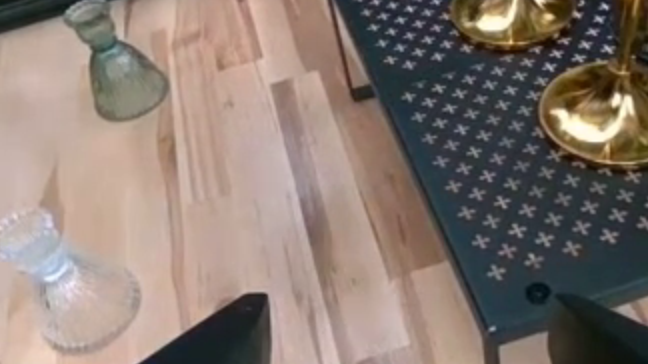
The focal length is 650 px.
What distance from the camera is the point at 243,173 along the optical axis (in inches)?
20.19

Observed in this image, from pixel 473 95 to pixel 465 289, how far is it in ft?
0.359

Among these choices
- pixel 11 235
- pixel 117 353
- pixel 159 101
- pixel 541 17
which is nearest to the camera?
pixel 541 17

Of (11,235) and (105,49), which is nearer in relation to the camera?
(11,235)

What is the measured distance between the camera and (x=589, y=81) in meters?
0.291

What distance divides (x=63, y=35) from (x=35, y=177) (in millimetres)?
212

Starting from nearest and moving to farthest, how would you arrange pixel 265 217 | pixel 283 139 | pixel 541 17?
pixel 541 17
pixel 265 217
pixel 283 139

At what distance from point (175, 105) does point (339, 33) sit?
0.535 ft

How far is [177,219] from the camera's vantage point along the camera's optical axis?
49.6cm

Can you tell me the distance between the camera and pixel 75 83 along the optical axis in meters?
0.646

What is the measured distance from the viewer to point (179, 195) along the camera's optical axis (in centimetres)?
51.3

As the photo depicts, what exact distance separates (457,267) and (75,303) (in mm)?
274

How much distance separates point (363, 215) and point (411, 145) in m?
0.161

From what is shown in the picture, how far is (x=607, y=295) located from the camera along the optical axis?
0.234 metres

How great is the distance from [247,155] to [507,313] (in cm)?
32.4

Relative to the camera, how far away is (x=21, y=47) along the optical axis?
70.9cm

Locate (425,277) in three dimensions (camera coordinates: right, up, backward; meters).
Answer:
(0.066, -0.062, -0.415)

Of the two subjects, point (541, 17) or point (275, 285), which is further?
point (275, 285)

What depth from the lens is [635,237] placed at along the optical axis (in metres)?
0.247

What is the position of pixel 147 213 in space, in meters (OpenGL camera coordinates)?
(-0.136, -0.024, -0.507)

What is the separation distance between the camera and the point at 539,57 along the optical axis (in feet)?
1.077

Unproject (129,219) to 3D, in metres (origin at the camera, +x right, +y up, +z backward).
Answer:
(-0.149, -0.029, -0.507)

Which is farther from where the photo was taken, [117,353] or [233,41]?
[233,41]
